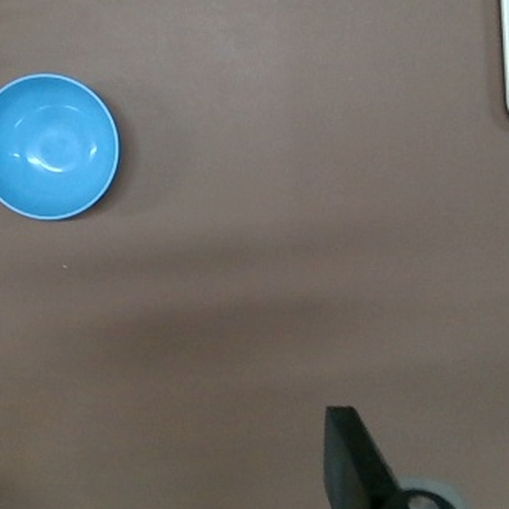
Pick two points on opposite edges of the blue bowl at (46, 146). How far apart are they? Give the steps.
Physical size ≈ 13.8 cm
Edge pixels: (46, 74), (46, 218)
Size in pixels = 218 - 74 = 144 px
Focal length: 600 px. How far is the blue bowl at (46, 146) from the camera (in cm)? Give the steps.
Depth = focal length · physical size / size in pixels = 600 · 13.8 / 144 = 57.5 cm
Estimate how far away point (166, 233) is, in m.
0.603
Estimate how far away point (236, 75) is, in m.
0.584
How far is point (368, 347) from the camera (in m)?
0.610
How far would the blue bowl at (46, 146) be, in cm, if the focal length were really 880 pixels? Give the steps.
Depth = focal length · physical size / size in pixels = 880 · 13.8 / 144 = 84.3 cm
